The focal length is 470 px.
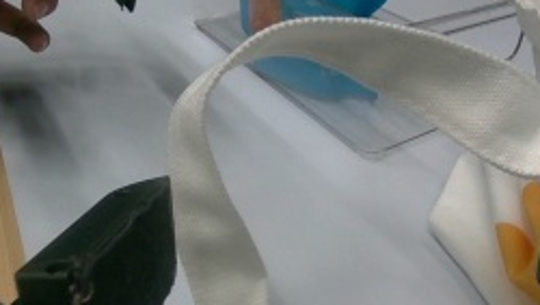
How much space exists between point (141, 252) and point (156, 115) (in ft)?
0.824

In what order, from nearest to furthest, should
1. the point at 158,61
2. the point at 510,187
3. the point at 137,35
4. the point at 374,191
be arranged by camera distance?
the point at 510,187 → the point at 374,191 → the point at 158,61 → the point at 137,35

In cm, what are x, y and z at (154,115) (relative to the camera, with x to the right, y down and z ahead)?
(-7.6, -2.4, 32.1)

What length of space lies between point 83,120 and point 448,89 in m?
0.268

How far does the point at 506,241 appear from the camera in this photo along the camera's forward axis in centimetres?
16.6

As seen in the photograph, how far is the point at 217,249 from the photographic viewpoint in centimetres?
11.2

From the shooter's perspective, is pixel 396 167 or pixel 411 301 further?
pixel 396 167

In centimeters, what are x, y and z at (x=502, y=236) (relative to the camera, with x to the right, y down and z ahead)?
(8.8, 3.2, 16.9)

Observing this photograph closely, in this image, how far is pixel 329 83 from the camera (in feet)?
1.011

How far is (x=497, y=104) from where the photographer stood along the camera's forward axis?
0.338 ft

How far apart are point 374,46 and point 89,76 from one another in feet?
1.041

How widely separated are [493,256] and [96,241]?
166mm

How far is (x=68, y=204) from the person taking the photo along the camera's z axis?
0.250 m

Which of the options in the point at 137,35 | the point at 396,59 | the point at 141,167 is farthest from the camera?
the point at 137,35

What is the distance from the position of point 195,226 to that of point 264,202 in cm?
13.8

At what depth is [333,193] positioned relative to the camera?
0.248 m

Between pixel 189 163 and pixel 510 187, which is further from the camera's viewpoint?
pixel 510 187

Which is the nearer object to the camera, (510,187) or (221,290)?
(221,290)

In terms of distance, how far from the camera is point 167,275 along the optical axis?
89 mm

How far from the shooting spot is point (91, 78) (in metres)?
0.366

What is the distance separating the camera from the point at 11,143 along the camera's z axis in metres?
0.299

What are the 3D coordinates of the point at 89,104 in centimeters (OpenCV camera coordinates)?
(-12.2, -3.2, 33.4)

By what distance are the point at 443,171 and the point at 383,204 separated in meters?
0.047
